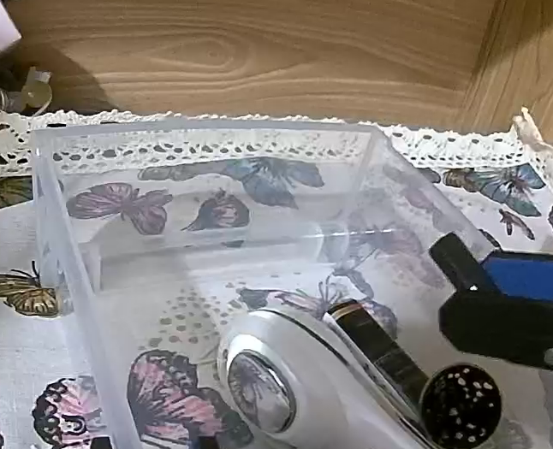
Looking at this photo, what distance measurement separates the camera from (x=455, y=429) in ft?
0.58

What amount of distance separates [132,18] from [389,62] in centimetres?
23.7

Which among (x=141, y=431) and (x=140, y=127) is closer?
(x=141, y=431)

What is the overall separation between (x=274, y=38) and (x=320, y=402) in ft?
1.05

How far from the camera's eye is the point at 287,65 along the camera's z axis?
1.401 ft

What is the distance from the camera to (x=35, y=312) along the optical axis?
20.2 centimetres

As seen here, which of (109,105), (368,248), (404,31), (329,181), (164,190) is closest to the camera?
(164,190)

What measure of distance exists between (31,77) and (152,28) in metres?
0.11

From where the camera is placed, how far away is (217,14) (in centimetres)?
37.6

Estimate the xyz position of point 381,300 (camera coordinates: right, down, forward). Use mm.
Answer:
(55, 38, 270)

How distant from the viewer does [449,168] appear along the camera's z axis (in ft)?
1.39

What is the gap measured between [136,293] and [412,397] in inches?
4.98

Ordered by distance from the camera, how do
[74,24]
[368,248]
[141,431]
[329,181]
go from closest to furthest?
[141,431] < [329,181] < [368,248] < [74,24]

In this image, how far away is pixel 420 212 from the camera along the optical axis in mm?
234

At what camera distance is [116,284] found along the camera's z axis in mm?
229

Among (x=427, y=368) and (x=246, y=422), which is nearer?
(x=246, y=422)

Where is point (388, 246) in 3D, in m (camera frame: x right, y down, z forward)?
(0.056, 0.010, 0.259)

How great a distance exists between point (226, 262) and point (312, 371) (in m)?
0.11

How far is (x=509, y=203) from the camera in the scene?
42.1cm

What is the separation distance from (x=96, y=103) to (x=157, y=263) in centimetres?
18.1

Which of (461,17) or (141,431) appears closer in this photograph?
(141,431)

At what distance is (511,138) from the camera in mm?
466

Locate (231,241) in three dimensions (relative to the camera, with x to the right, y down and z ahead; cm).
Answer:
(-2.2, 0.8, 25.9)
